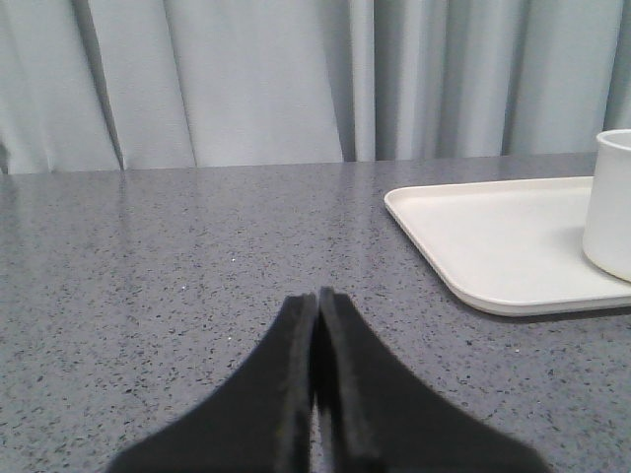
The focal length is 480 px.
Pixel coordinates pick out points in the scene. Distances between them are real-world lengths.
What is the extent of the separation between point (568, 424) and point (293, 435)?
188mm

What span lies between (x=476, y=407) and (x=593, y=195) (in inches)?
7.35

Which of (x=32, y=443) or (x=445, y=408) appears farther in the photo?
(x=32, y=443)

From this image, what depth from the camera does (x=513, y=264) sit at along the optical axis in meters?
0.342

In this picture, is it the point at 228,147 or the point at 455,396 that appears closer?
the point at 455,396

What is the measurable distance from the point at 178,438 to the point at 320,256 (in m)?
0.302

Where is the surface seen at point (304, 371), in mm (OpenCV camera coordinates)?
(-2, 27, 85)

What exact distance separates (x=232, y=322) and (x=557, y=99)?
547 mm

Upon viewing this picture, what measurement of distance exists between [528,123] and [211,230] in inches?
18.47

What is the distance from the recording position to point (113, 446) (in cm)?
20.0

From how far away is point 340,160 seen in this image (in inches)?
24.61

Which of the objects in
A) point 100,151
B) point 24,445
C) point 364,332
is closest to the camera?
point 364,332

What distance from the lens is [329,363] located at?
0.095 meters

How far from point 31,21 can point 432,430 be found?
1.971ft

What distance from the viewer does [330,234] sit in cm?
40.1

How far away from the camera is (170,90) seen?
56.2cm

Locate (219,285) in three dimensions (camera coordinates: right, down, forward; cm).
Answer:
(-6.5, 4.7, 32.3)

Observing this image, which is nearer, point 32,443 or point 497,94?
point 32,443

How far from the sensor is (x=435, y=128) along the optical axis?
0.638 meters

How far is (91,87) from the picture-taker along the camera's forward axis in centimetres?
55.7

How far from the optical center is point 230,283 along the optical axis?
32.6 cm

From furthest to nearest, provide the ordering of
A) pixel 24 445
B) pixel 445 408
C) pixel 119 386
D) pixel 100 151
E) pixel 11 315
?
pixel 100 151 → pixel 11 315 → pixel 119 386 → pixel 24 445 → pixel 445 408

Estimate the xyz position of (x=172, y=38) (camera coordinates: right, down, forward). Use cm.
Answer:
(-16.1, -19.6, 54.3)
